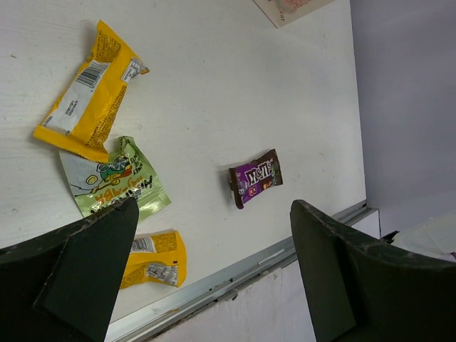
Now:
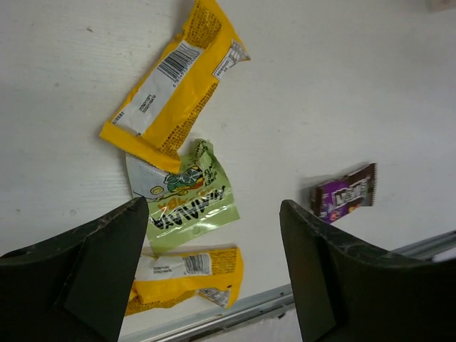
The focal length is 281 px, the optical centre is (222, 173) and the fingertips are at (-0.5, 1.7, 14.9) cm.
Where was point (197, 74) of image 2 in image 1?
[108, 80]
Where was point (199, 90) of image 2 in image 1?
[113, 92]
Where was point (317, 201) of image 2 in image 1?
[233, 181]
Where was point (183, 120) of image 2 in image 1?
[104, 116]
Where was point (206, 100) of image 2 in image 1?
[120, 99]
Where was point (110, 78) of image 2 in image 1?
[36, 92]
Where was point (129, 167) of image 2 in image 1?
[63, 162]
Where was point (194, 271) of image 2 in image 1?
[138, 249]
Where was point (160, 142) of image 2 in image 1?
[88, 136]
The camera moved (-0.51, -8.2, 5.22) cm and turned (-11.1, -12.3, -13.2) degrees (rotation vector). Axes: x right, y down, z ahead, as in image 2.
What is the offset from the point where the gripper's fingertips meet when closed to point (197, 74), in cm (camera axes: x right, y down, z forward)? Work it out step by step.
In image 1: (108, 80)
Lens distortion: small
Without the rotation = (108, 80) rotated by (11.1, 12.3, 13.2) degrees = (197, 4)
Parallax in y = 4 - 74 = -70 px
Pixels from centre = 4 - 173 = -169 px
Depth = (focal length · move down - pixels from centre · move ahead) / parallax = (281 · (-8.2) - (-169) · 5.22) / (-70) = (-2304.2 - (-882.18)) / (-70) = -1422.02 / (-70) = 20.3 cm
Right of the camera = (x - centre x) · depth / focal length = (197 - 222) · 20.3 / 281 = -1.8 cm
Down from the camera = (y - centre y) · depth / focal length = (74 - 173) · 20.3 / 281 = -7.2 cm
From the fingertips = (right, down, depth) - fingertips = (-1.8, -7.2, 20.3) - (-0.5, 1.7, 14.9) = (-1.3, -8.9, 5.4) cm
Between the fingers? no
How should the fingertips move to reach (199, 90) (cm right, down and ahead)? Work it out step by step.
In image 1: (113, 92)
Lens distortion: small
Without the rotation = (113, 92) rotated by (11.1, 12.3, 13.2) degrees = (199, 18)
Parallax in y = 18 - 90 = -72 px
Pixels from centre = 18 - 173 = -155 px
Depth = (focal length · move down - pixels from centre · move ahead) / parallax = (281 · (-8.2) - (-155) · 5.22) / (-72) = (-2304.2 - (-809.1)) / (-72) = -1495.1 / (-72) = 20.8 cm
Right of the camera = (x - centre x) · depth / focal length = (199 - 222) · 20.8 / 281 = -1.7 cm
Down from the camera = (y - centre y) · depth / focal length = (90 - 173) · 20.8 / 281 = -6.1 cm
From the fingertips = (right, down, depth) - fingertips = (-1.7, -6.1, 20.8) - (-0.5, 1.7, 14.9) = (-1.2, -7.8, 5.9) cm
Between the fingers? no
